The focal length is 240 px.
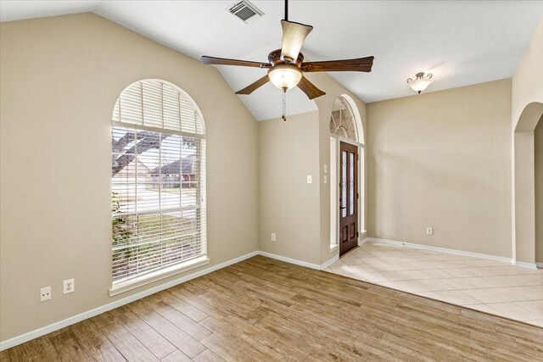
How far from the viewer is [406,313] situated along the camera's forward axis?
247 centimetres

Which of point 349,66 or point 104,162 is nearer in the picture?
point 349,66

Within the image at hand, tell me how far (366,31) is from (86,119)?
3.05 meters

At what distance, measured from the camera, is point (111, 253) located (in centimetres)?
259

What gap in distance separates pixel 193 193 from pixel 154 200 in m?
0.55

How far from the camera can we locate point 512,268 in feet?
11.9

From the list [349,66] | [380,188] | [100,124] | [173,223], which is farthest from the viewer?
[380,188]

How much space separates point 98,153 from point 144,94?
878 mm

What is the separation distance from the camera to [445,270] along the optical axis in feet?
11.6

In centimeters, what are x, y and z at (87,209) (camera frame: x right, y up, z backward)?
(-182, -29, -241)

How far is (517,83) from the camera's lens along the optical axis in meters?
3.49

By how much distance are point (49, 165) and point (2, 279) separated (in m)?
0.98

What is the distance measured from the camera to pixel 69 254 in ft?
7.55

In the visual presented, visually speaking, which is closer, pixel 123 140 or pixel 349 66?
pixel 349 66

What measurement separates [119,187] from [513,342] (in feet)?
12.9

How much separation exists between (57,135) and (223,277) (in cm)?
247

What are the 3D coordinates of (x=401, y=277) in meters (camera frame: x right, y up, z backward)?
(1.79, -1.33, -3.33)

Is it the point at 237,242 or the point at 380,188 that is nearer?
the point at 237,242

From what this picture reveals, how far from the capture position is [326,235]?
379cm

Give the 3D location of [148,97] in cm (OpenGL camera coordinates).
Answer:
(-147, 100, -289)

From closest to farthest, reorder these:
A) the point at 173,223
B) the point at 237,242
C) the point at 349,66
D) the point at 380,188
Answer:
the point at 349,66, the point at 173,223, the point at 237,242, the point at 380,188

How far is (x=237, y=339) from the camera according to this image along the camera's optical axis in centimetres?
209

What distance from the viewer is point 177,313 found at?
8.16ft
